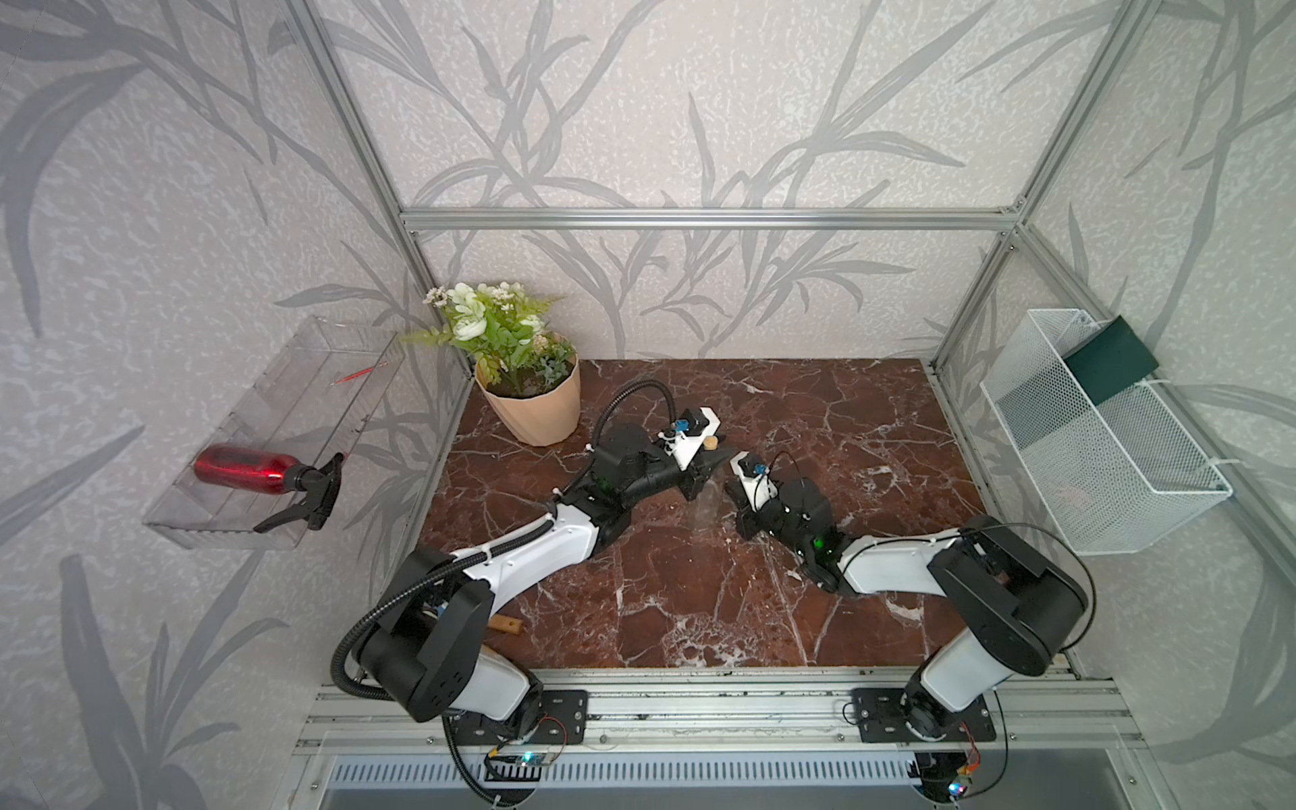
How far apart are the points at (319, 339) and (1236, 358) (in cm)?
126.8
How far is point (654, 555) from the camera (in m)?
0.919
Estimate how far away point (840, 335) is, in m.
1.220
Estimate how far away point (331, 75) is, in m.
0.759
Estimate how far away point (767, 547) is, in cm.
93.1
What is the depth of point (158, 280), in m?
0.537
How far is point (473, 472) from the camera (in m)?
1.036
